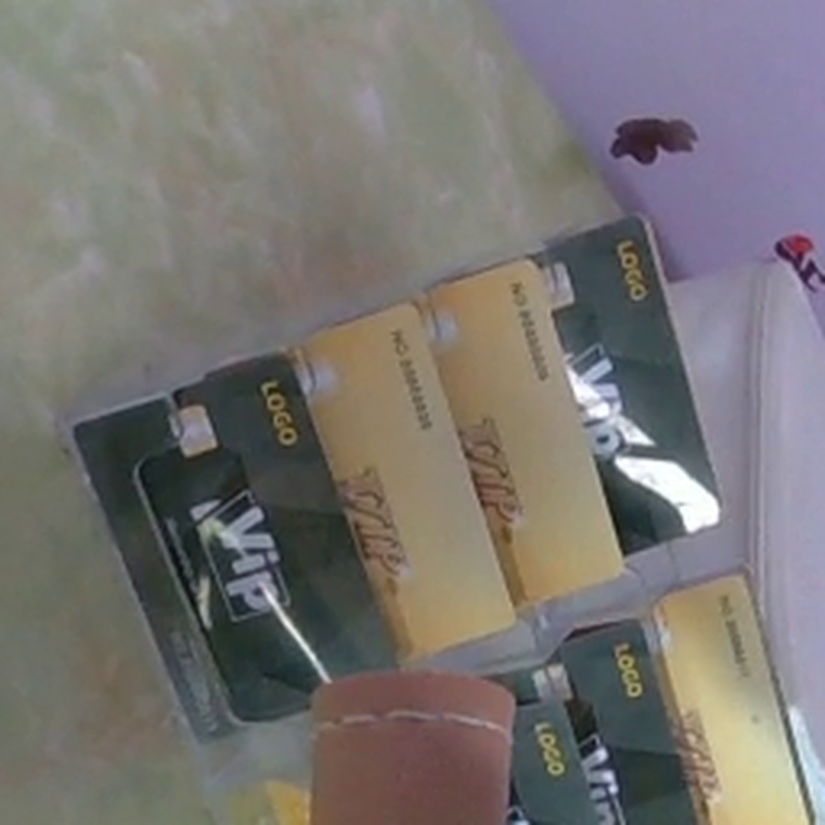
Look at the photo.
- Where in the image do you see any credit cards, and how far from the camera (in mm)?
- <417, 472>, 311 millimetres
